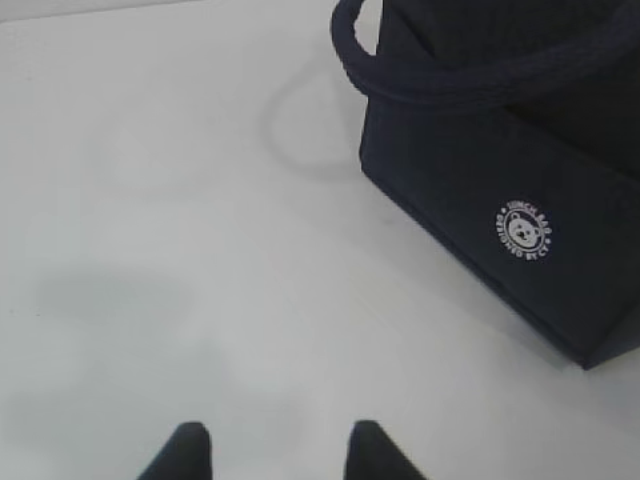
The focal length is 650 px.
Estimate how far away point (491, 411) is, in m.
0.363
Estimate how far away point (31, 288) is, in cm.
44.8
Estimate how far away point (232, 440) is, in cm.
37.1
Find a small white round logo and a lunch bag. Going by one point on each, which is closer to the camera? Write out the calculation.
Small white round logo: pixel (523, 227), depth ~ 35.3 cm
Lunch bag: pixel (528, 118), depth ~ 31.5 cm
Depths: 31.5 < 35.3
Closer to the camera: lunch bag
